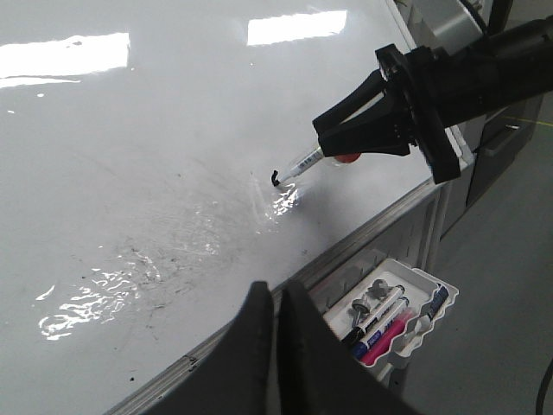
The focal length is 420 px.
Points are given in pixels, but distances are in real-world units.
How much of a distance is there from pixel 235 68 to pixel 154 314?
9.57 inches

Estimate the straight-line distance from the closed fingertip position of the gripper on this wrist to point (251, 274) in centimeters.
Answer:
25.1

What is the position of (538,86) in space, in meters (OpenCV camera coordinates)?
(0.193, -0.077, 0.318)

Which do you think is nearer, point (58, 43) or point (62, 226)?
point (62, 226)

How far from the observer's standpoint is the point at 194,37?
0.399m

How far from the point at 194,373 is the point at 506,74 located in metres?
0.322

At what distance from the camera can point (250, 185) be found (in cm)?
39.1

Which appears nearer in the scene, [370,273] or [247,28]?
[247,28]

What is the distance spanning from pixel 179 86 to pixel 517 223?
2.278 meters

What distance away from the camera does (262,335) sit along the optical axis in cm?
8.4

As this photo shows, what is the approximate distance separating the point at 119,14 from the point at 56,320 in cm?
24.3

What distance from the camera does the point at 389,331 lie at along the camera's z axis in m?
0.551

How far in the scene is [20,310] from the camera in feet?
0.836

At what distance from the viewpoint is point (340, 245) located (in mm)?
439

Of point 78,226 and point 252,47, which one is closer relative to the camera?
point 78,226

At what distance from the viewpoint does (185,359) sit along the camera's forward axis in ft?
1.001

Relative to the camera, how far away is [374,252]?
63.5 centimetres

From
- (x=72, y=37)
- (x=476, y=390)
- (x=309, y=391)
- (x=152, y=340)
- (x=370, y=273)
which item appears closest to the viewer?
(x=309, y=391)

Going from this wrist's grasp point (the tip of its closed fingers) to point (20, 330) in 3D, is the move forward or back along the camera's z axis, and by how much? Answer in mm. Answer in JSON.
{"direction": "forward", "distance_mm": 135}

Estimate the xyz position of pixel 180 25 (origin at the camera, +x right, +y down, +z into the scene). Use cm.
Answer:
(-8.9, -15.0, 39.2)

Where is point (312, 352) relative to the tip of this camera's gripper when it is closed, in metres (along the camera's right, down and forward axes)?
(0.007, -0.003, -0.038)

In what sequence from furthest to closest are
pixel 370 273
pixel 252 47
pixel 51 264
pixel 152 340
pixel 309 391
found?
pixel 370 273
pixel 252 47
pixel 152 340
pixel 51 264
pixel 309 391

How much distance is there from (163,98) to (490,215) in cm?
227.9

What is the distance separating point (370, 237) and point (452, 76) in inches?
8.05

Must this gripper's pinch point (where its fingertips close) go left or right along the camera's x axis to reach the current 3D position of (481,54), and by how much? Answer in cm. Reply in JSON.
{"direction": "right", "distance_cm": 14.9}

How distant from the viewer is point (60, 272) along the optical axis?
27.4 cm

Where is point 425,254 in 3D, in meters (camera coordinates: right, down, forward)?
(0.274, 0.119, 0.791)
